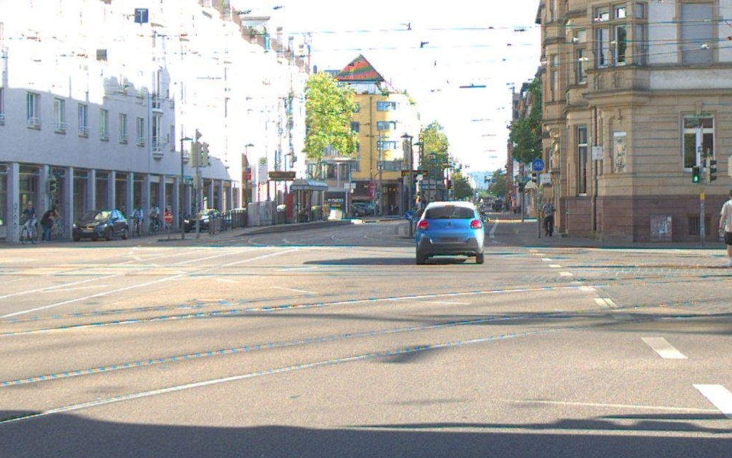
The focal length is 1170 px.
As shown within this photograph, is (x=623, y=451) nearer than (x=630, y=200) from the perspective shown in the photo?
Yes

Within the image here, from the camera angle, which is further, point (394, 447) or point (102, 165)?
point (102, 165)

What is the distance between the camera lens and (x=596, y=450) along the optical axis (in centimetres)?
726

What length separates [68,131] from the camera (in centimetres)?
5999

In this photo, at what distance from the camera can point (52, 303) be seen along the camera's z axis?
1977cm

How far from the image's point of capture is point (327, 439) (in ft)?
25.7

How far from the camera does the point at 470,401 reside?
9021 millimetres

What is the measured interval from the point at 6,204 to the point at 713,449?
212 feet

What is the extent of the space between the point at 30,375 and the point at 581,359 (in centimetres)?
508

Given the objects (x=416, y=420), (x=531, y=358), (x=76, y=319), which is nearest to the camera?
(x=416, y=420)

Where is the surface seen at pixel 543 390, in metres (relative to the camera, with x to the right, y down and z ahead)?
(1.47, 1.28, 9.64)

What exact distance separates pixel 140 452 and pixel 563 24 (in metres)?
46.9

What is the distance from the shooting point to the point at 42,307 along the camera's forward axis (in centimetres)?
1890

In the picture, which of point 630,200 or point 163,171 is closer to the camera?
point 630,200

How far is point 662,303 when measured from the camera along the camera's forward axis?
17280 millimetres

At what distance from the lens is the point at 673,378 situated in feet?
33.0

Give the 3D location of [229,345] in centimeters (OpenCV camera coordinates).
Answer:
(-146, 120, 1295)

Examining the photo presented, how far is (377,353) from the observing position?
39.6 feet

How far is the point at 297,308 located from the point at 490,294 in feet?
12.0

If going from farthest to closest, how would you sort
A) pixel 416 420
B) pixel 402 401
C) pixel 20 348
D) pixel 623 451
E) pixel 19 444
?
pixel 20 348 > pixel 402 401 > pixel 416 420 > pixel 19 444 > pixel 623 451

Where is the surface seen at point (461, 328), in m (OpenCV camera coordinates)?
(1.19, 1.17, 14.45)

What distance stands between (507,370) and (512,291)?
972 cm

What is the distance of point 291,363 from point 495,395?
2592 mm
